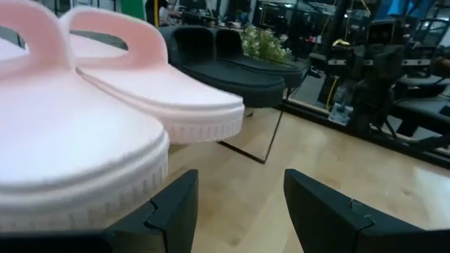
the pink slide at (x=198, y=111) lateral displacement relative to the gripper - 2.3 centimetres left.
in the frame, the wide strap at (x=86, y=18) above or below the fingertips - Above.
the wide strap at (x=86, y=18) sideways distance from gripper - 11.5 centimetres left.
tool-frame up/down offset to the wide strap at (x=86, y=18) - 7.8 centimetres up.
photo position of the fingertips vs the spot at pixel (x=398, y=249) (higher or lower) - Higher.
